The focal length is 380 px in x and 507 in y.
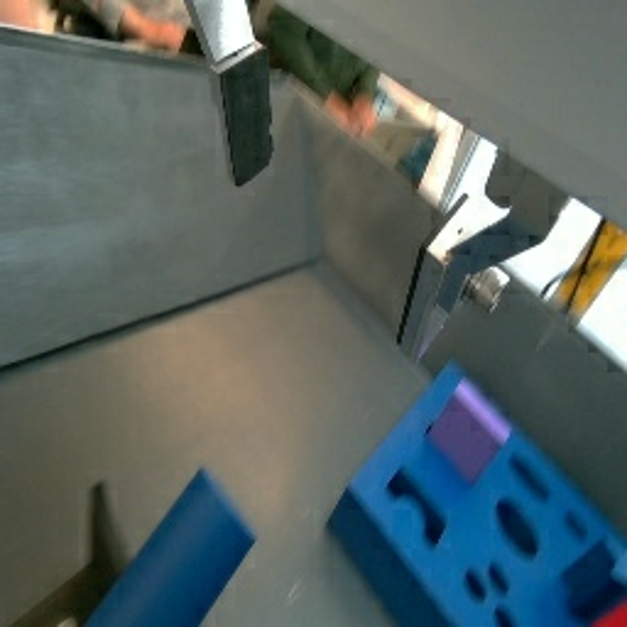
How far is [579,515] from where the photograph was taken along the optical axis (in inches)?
15.33

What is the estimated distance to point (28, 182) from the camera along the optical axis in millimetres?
329

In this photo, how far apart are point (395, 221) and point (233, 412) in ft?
1.01

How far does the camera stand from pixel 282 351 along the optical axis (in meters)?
0.45

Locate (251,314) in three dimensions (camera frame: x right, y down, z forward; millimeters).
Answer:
(-68, 1, 471)

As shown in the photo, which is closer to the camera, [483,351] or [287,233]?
[483,351]

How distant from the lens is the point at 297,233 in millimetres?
575

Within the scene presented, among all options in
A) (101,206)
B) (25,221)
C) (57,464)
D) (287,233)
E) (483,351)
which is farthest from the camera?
(287,233)

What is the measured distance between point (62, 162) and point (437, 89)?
37.7 cm

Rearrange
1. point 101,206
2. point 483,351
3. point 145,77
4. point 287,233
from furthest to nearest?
1. point 287,233
2. point 483,351
3. point 145,77
4. point 101,206

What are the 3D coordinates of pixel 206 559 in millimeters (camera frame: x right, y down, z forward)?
(-45, 84, 172)

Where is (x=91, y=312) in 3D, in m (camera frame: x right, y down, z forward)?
(-0.202, -0.001, 0.357)

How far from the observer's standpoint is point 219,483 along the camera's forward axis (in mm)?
323

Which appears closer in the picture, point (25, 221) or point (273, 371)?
point (25, 221)

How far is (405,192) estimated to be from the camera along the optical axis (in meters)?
0.53

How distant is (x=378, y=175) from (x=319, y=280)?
0.14 meters

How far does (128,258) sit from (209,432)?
15.8 centimetres

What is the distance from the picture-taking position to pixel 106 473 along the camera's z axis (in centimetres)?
29.3

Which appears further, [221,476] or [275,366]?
[275,366]

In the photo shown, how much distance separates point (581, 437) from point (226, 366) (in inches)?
16.11

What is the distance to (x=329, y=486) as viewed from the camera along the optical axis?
36.3 cm

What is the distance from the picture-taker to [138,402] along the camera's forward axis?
340 millimetres

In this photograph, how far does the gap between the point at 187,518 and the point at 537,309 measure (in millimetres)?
437
